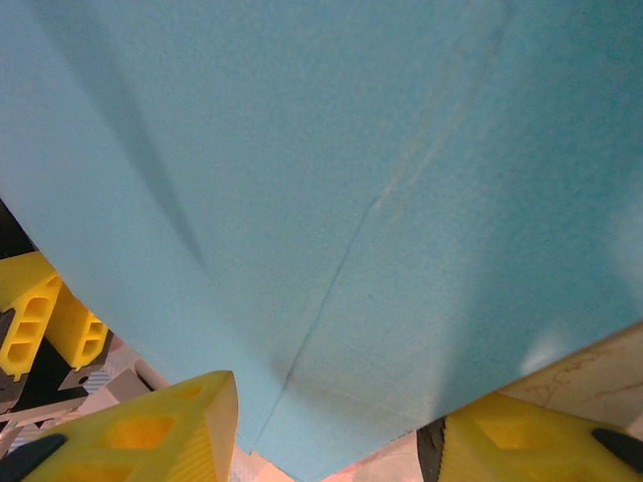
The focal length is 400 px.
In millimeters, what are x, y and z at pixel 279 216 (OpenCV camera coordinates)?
(-7, -5, 75)

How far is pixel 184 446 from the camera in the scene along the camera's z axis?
6.1 centimetres

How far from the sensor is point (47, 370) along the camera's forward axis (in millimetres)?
228

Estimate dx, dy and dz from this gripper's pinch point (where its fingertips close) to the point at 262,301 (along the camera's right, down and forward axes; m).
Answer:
(-0.014, -0.021, 0.002)

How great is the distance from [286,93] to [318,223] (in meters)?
0.022

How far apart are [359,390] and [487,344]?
36mm

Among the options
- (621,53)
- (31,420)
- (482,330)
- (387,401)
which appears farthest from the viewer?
(31,420)

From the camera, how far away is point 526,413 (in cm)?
6.9

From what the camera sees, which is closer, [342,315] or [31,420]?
[342,315]

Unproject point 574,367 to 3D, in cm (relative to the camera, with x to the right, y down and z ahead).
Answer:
(4.0, 1.9, 6.1)

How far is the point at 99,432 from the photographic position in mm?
65

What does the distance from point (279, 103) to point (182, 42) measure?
2.2cm

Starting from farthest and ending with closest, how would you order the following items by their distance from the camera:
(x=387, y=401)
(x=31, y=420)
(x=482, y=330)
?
1. (x=31, y=420)
2. (x=387, y=401)
3. (x=482, y=330)

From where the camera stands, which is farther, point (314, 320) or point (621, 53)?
point (314, 320)

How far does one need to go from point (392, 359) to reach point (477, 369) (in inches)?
0.65

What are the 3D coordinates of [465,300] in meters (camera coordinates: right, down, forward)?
(0.023, 0.009, 0.061)

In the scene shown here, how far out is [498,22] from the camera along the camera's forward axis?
0.134 feet

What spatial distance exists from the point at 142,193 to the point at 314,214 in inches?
2.29

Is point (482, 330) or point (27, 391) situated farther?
point (27, 391)

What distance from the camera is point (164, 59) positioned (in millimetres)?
72

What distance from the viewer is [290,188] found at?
0.070 metres

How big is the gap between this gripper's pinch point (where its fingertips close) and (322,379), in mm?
5

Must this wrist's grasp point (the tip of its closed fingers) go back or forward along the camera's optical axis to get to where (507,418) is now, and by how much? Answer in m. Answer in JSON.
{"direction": "back", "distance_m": 0.024}

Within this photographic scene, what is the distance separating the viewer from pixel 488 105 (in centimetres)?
4.6

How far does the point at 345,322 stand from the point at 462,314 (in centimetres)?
2.5

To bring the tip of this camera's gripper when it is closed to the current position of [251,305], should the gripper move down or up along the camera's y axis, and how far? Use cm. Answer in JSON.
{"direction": "up", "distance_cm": 1.9}

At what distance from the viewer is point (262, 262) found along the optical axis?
86mm
